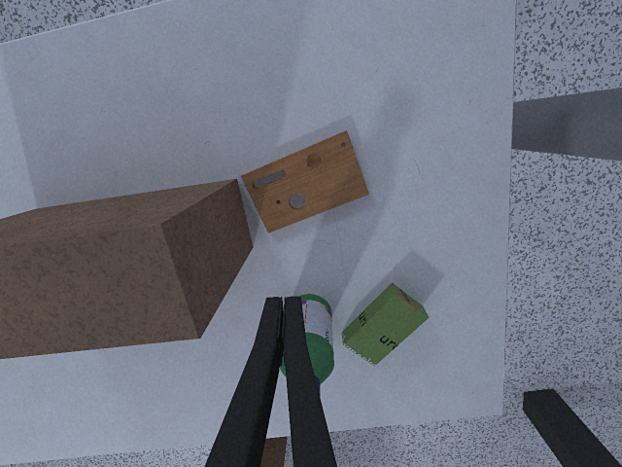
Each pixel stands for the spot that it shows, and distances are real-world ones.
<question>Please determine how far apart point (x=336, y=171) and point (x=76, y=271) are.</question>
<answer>24.2 centimetres.</answer>
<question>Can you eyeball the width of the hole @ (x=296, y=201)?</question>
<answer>1.9 centimetres.</answer>
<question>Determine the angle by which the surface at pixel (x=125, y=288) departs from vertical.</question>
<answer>90 degrees.</answer>
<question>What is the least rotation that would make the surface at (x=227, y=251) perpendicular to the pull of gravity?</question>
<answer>90 degrees.</answer>
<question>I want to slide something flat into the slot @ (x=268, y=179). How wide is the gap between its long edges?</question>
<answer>0.8 centimetres.</answer>
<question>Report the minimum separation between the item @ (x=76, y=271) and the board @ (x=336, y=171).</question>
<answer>0.7 centimetres.</answer>
